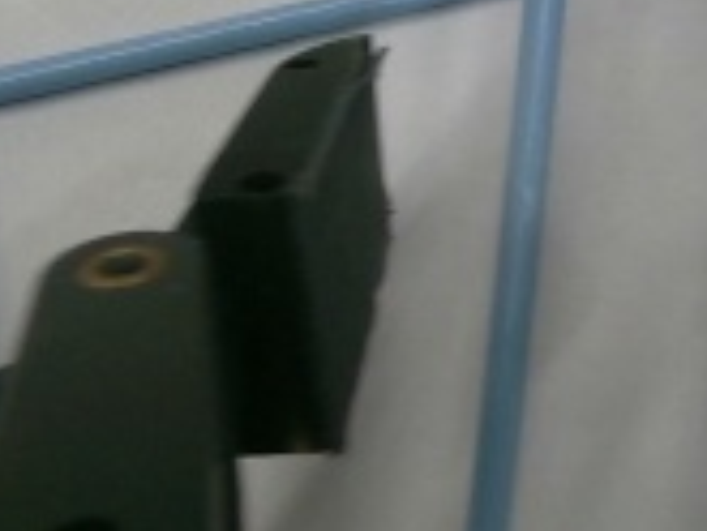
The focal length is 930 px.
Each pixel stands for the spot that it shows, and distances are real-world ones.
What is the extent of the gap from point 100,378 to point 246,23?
0.077 m

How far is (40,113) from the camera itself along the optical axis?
0.134 metres

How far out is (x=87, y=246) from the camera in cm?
8.4

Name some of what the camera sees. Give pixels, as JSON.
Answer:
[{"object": "straight blue wire", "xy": [533, 224]}]

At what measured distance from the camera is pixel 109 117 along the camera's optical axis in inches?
5.25

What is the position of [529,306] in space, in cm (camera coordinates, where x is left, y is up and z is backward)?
(-2.4, -0.6, -12.5)

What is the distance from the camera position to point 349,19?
0.135 metres

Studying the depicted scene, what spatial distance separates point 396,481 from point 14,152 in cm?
6.7

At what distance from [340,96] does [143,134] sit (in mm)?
46

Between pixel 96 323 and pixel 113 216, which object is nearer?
pixel 96 323

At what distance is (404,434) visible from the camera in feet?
0.402

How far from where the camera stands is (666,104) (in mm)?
132

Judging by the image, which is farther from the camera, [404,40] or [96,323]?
[404,40]

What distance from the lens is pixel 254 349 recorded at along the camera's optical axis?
8.5 centimetres

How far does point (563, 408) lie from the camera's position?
123 millimetres

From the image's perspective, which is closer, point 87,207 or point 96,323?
point 96,323

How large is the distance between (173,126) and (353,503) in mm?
56

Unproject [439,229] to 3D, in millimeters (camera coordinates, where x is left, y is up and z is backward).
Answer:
(-12, 5, -129)
